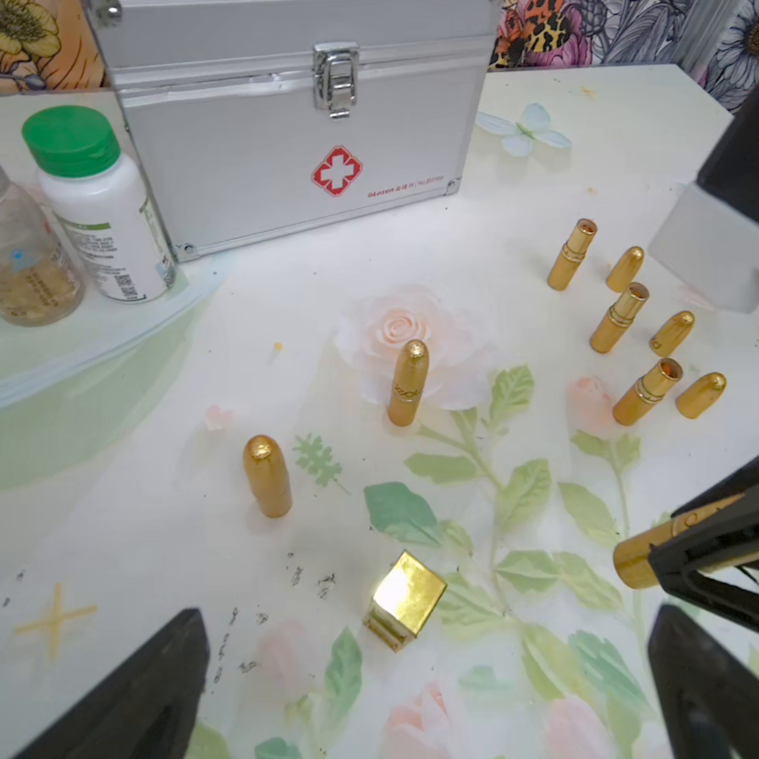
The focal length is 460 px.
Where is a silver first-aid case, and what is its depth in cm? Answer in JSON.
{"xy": [247, 138], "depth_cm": 30.2}
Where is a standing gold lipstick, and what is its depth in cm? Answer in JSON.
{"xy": [409, 392], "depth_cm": 27.5}
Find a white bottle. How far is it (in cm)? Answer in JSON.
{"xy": [103, 217], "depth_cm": 26.5}
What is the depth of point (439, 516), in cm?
28.2
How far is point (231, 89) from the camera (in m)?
0.28
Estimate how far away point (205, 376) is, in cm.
30.3
